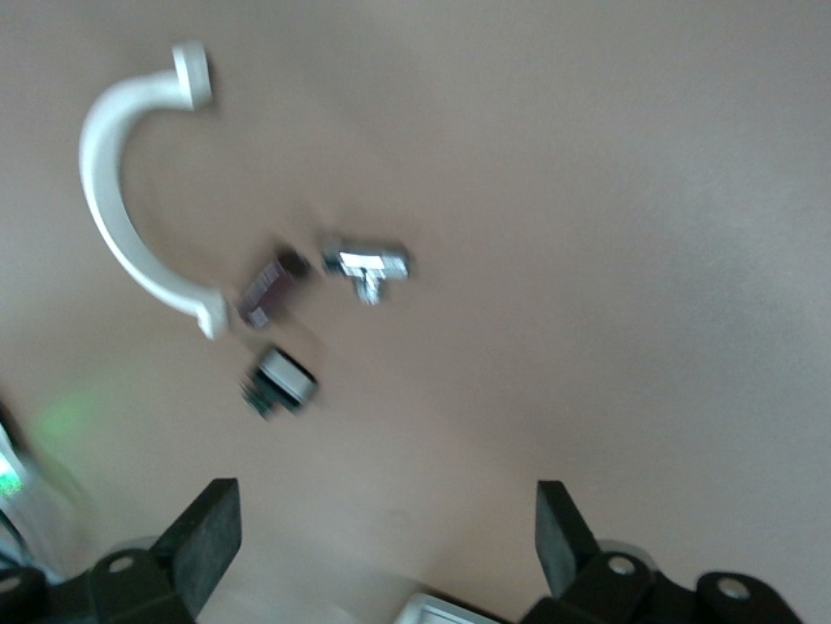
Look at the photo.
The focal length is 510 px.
If the chrome fitting at pixel 366,264 is towed to the left on screen, is it being pulled toward the white curved clip at pixel 104,193? Yes
Using pixel coordinates with the origin at the top-left corner, does the white curved clip at pixel 104,193 have a smaller x value than the chrome fitting at pixel 366,264? Yes
